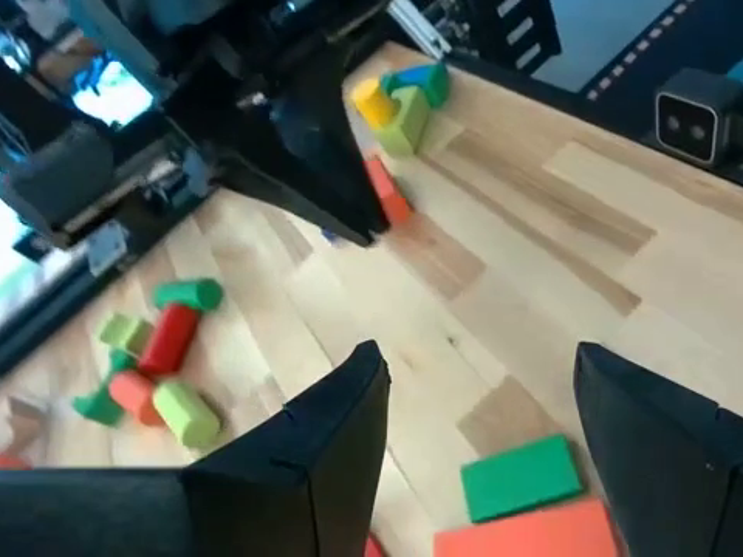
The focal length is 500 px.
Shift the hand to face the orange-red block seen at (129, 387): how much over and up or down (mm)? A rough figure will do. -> Left 268 mm, down 169 mm
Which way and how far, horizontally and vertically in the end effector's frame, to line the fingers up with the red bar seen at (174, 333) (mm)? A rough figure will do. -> Left 245 mm, down 139 mm
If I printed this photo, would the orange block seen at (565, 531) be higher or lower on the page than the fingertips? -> Lower
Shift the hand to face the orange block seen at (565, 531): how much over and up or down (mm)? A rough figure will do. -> Right 51 mm, down 136 mm
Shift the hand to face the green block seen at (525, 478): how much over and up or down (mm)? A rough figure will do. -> Right 36 mm, down 127 mm
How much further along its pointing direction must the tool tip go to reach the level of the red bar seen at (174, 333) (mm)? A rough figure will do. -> 307 mm
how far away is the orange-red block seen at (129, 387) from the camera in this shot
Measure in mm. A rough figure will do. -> 417 mm
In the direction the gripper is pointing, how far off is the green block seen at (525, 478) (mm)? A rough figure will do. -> 111 mm
